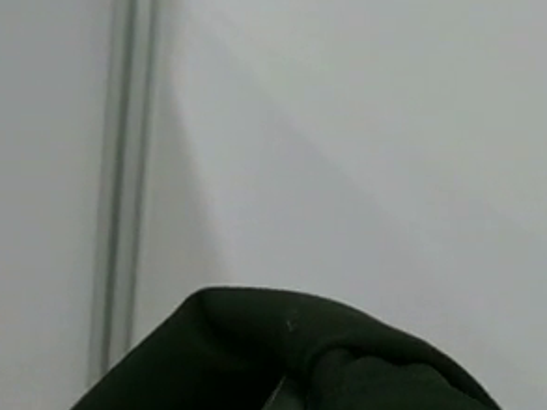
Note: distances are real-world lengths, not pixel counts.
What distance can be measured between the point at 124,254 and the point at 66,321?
0.289 ft

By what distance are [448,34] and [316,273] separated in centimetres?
24.9

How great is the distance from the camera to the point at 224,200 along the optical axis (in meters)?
0.699

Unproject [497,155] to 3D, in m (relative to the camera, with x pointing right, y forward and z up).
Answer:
(0.203, 0.656, 0.045)

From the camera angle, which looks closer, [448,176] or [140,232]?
[448,176]

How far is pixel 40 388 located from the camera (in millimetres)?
606

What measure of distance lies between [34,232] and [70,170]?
74 mm

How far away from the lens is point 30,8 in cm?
58.0

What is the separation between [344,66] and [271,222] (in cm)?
15.9

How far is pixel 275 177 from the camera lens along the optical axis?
0.691 meters

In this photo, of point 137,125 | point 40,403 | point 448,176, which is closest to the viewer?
point 40,403

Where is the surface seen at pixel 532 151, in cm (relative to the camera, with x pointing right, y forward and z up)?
(23.4, 65.0, 4.8)

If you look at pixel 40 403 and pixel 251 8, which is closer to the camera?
pixel 40 403

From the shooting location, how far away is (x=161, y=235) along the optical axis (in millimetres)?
708

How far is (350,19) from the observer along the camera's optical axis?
684 millimetres

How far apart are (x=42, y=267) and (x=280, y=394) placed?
20.45 inches

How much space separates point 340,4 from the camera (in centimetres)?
68.6

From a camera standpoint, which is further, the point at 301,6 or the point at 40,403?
the point at 301,6

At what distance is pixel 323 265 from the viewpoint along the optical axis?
2.231 feet

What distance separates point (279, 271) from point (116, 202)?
16.6 cm

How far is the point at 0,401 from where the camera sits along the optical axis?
1.813 ft

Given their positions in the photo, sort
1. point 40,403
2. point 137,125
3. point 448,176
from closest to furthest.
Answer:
point 40,403 < point 448,176 < point 137,125

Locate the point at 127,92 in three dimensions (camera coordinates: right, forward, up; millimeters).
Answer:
(-135, 706, 104)
